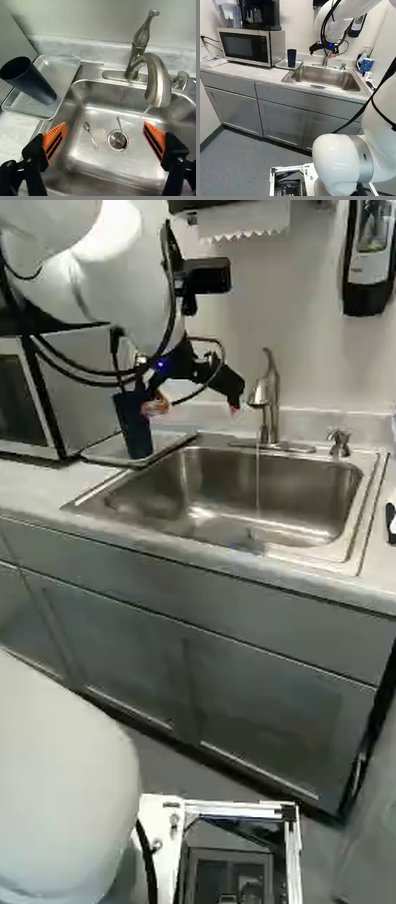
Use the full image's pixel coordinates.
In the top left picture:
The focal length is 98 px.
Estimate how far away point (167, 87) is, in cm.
19.0
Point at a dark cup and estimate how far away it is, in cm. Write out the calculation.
Pixel: (30, 80)
Edges: (23, 92), (37, 69)
Size in the image = sqrt((37 - 23)^2 + (92 - 69)^2) = 27 px
Physical size: about 8.3 cm
Depth = focal length * physical size / size in the image = 98 * 8.3 / 27 = 30.1 cm
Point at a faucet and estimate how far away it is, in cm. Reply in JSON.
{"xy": [157, 80], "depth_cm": 19.5}
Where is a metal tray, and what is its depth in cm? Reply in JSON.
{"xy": [64, 83], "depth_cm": 44.7}
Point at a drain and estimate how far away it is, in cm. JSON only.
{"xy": [117, 141], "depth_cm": 52.6}
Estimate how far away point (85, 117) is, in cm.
58.3
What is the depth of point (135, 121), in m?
0.563
